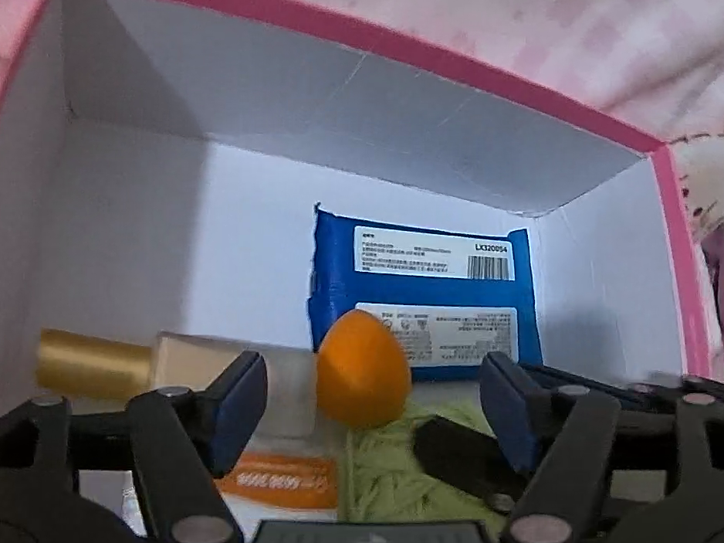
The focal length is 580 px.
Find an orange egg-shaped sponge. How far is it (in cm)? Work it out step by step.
Pixel: (364, 379)
Edge pixels: (363, 310), (363, 429)
Span in pixels = 429 - 310 = 119 px
Physical span ≈ 5.0 cm
Depth = focal length * physical span / span in pixels = 580 * 5.0 / 119 = 24.4 cm
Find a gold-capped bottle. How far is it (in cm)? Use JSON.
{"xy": [108, 364], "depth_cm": 19.7}
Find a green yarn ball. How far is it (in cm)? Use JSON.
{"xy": [401, 476], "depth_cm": 20.5}
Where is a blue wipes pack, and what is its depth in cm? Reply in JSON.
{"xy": [428, 286], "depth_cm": 28.4}
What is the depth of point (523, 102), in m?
0.24
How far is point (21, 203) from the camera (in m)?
0.19
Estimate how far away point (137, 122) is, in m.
0.26
